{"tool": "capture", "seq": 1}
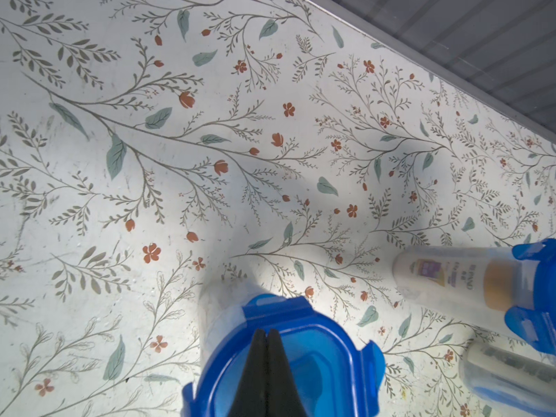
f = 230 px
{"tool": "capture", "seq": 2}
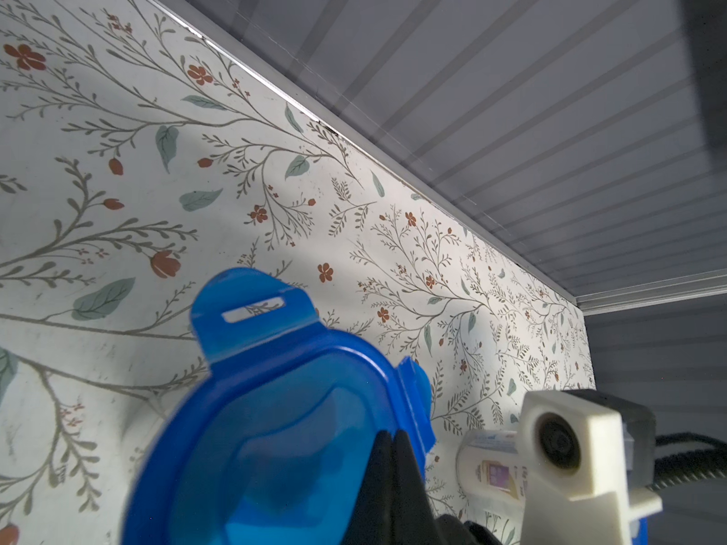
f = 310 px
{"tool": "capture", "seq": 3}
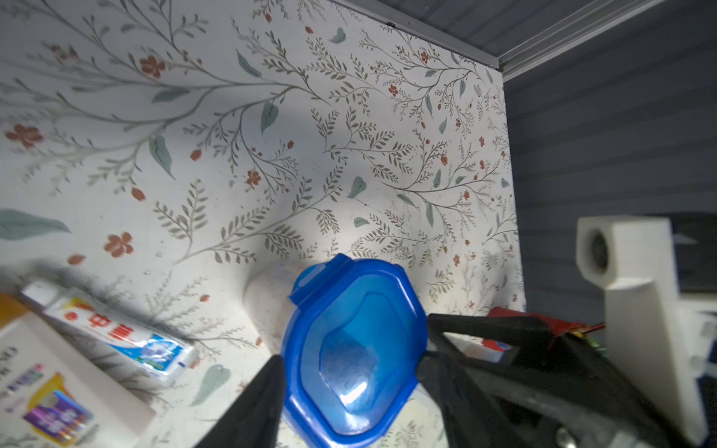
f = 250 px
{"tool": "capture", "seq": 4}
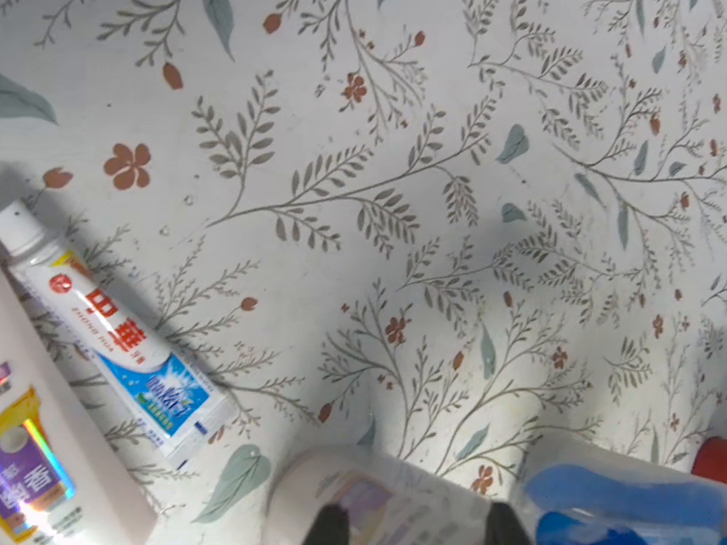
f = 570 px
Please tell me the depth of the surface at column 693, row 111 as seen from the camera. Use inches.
18.3
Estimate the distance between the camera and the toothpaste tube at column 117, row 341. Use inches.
7.9
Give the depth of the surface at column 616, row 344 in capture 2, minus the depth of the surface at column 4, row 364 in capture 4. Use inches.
19.7
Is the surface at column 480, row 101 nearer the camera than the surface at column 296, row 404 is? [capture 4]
No.
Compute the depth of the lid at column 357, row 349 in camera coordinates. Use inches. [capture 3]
4.7
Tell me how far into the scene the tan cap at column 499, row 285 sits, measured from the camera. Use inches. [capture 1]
8.4
